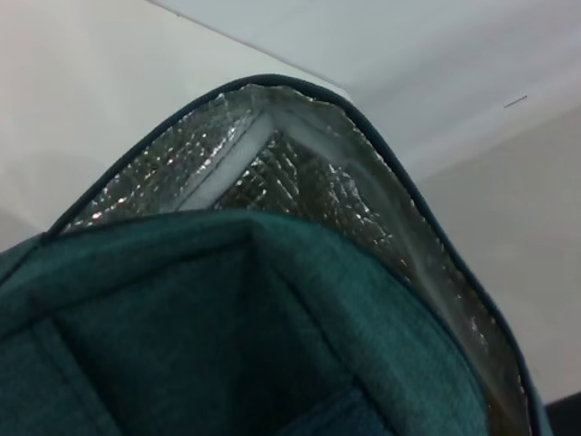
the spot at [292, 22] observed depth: 64.5 centimeters.
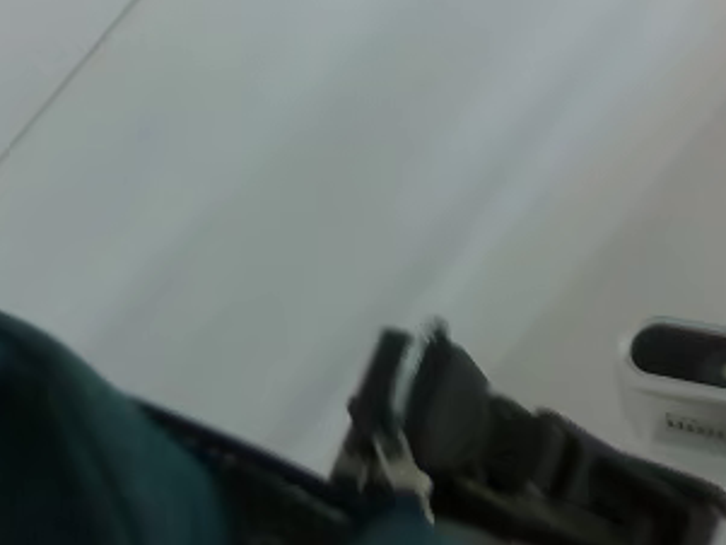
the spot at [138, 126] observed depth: 70.9 centimeters.
